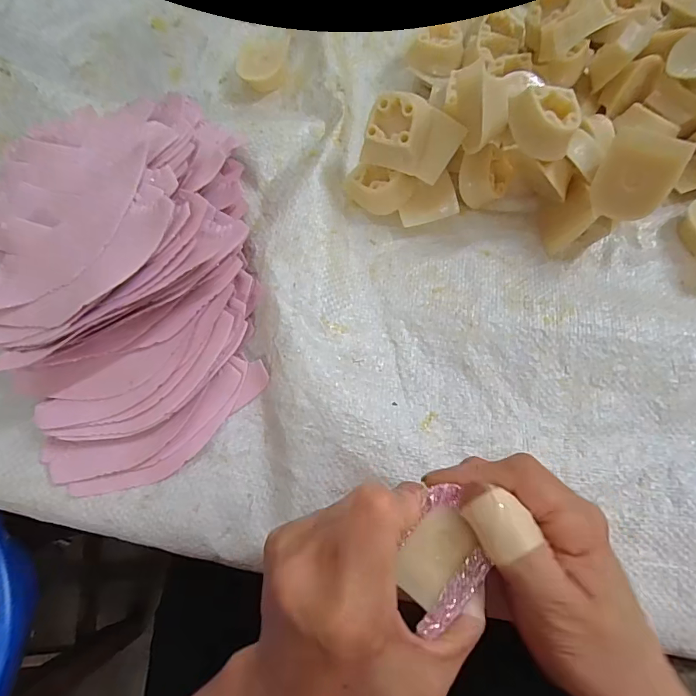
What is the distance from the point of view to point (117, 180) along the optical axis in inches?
9.17

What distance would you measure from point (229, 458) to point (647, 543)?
0.776 feet

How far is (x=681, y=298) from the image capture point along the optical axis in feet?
0.929

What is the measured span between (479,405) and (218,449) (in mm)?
158

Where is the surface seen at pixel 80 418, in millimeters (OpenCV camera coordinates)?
(-150, 40, 242)

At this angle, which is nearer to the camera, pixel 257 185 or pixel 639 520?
pixel 639 520

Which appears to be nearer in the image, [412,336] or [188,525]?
[188,525]

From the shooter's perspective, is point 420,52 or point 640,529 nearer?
point 640,529

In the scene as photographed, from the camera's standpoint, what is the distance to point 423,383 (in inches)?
10.57

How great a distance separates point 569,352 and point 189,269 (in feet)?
0.752

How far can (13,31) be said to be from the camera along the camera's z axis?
1.189ft

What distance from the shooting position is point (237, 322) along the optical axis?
0.259 meters

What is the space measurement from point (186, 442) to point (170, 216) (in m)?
0.124

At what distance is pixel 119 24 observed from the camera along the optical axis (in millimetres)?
371

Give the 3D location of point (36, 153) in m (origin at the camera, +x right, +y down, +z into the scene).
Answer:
(-0.182, -0.114, 0.253)

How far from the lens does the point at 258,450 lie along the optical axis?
25.5 cm

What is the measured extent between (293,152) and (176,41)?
163 mm

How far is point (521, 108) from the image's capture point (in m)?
0.240

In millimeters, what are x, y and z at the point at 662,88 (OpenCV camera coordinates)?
(218, -180, 300)

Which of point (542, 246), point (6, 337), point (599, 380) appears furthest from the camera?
point (542, 246)

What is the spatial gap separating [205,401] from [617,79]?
1.150ft

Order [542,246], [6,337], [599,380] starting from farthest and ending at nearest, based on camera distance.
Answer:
1. [542,246]
2. [599,380]
3. [6,337]

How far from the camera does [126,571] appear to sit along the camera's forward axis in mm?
770
